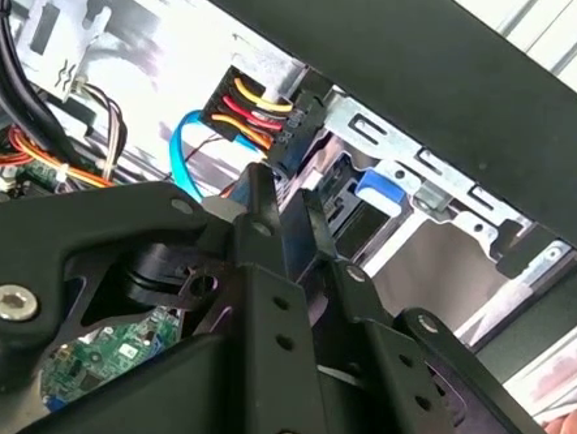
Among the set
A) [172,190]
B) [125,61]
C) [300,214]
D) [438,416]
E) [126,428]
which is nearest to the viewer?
[126,428]

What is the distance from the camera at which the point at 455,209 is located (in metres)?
0.190

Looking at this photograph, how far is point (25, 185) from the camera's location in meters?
0.335

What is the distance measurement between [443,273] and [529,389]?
8.89 inches

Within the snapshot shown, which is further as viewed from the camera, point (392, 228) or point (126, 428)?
point (392, 228)

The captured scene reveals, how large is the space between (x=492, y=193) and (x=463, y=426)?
87 mm

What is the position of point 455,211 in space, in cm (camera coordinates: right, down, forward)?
(5.9, -0.2, 19.0)

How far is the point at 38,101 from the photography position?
0.731ft

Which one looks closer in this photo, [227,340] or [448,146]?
[227,340]

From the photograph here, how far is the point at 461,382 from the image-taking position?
0.107m

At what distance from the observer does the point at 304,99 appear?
154 mm

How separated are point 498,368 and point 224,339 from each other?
5.84 inches

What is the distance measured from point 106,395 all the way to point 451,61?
130mm

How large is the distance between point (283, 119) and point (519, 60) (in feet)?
0.227

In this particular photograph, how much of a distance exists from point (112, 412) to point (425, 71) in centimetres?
12.8

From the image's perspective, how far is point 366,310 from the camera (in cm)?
11.5

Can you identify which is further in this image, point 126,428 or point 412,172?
point 412,172

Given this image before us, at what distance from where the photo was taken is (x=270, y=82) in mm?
160

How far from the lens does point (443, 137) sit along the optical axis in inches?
6.35

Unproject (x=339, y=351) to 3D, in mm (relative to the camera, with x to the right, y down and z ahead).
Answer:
(10, 28, 107)

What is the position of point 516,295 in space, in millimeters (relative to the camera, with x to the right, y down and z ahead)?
(81, 28, 191)

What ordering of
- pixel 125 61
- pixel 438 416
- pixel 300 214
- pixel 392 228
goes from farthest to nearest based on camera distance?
pixel 125 61 → pixel 392 228 → pixel 300 214 → pixel 438 416

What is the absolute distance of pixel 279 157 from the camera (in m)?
0.153
